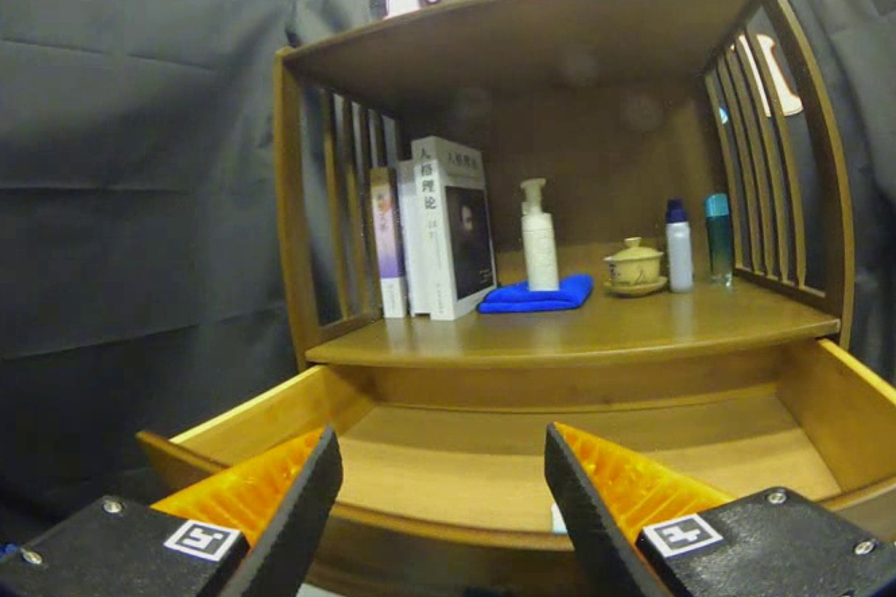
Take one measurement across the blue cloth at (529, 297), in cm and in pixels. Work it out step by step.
Physical size ≈ 14.8 cm
Endpoints: (480, 305), (591, 289)
Size in the image = √((591 − 480)² + (305 − 289)²) = 112 px
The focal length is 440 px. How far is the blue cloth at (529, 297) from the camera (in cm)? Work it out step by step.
Distance from the camera = focal length × physical size / size in the image = 440 × 14.8 / 112 = 58.1 cm
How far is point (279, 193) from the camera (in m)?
0.443
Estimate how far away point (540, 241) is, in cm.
58.9
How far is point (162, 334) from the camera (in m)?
0.792
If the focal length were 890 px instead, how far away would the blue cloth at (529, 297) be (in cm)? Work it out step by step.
Distance from the camera = focal length × physical size / size in the image = 890 × 14.8 / 112 = 117.6 cm
